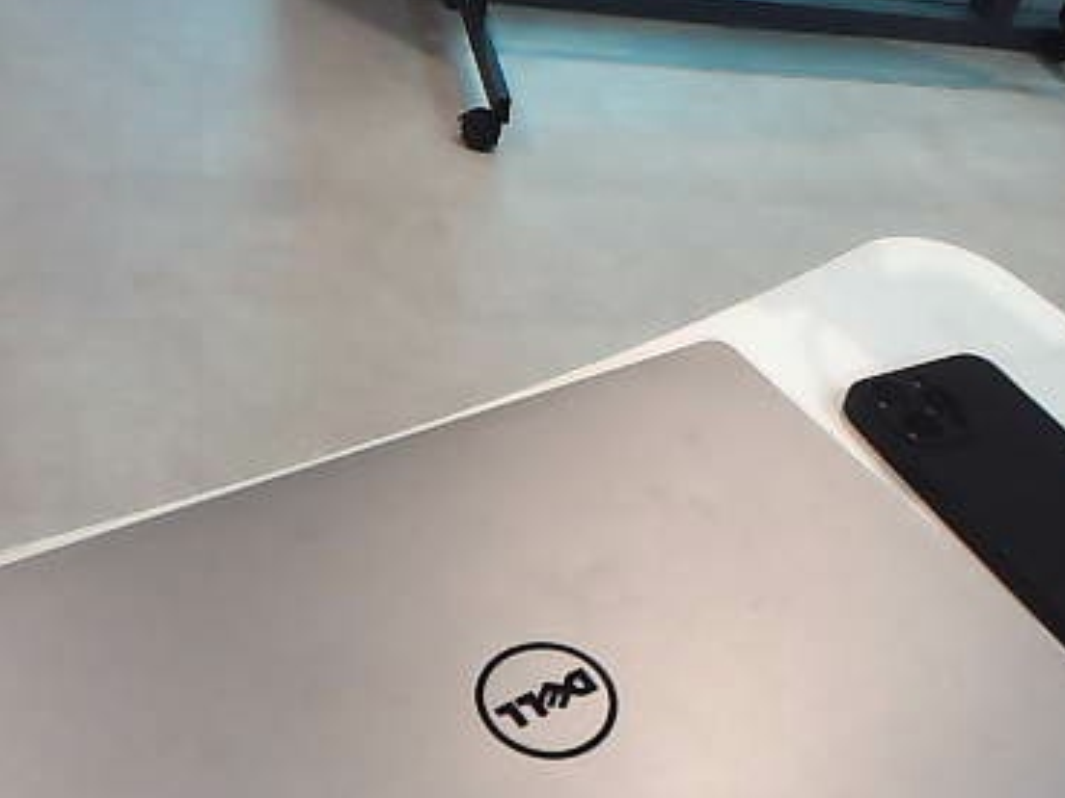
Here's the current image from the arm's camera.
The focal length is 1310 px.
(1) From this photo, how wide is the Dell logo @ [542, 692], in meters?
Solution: 0.04m.
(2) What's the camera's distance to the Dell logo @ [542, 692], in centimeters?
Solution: 37cm.
